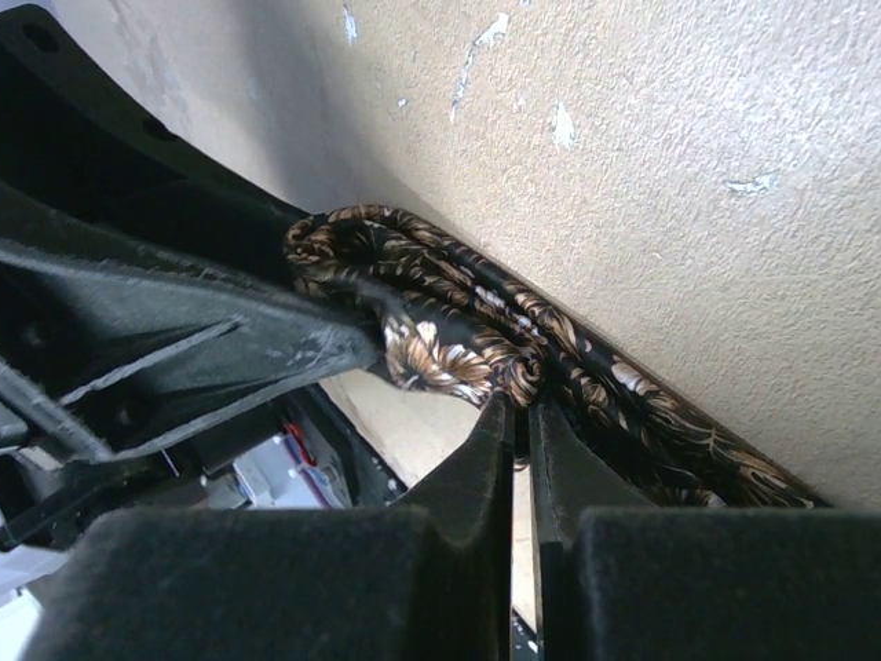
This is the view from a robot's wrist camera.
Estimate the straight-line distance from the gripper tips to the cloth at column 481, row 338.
2.2cm
